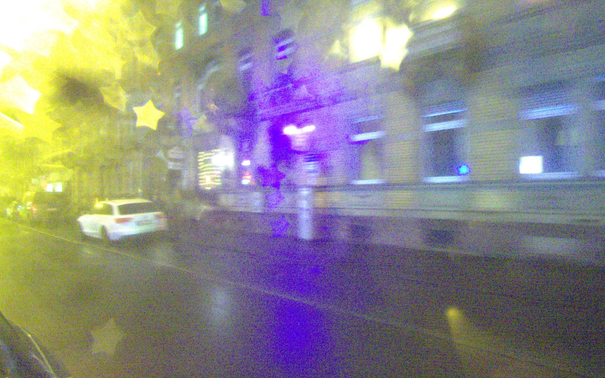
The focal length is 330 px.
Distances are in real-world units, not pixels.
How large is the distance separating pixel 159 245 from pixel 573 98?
38.0 feet

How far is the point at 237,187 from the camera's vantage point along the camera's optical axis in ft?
45.3

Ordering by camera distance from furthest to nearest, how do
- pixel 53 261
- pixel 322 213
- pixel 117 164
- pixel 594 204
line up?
pixel 117 164, pixel 322 213, pixel 53 261, pixel 594 204

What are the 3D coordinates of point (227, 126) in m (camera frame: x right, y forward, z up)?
(-3.13, 13.49, 2.51)

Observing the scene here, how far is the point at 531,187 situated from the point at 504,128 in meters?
1.41

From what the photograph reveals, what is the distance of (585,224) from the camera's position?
6.45 meters

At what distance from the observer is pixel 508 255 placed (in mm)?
7136

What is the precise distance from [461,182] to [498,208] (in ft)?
3.39

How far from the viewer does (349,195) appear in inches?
396

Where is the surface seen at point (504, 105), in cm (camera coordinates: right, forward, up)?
(456, 743, 184)

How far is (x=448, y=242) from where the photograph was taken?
8.22 m

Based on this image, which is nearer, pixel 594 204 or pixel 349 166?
pixel 594 204

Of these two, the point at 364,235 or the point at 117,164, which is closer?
the point at 364,235

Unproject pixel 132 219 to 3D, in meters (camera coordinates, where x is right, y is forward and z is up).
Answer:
(-5.39, 10.30, -0.95)

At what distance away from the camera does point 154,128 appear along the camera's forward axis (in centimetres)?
1906

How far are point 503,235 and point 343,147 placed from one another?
4858mm

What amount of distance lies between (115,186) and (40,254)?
47.7ft

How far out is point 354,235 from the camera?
32.3ft

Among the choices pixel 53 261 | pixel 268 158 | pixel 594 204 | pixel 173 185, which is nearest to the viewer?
pixel 594 204

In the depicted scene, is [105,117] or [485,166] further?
[105,117]

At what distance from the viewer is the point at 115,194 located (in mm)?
22506

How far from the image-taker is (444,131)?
881 cm

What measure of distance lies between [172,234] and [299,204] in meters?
5.41
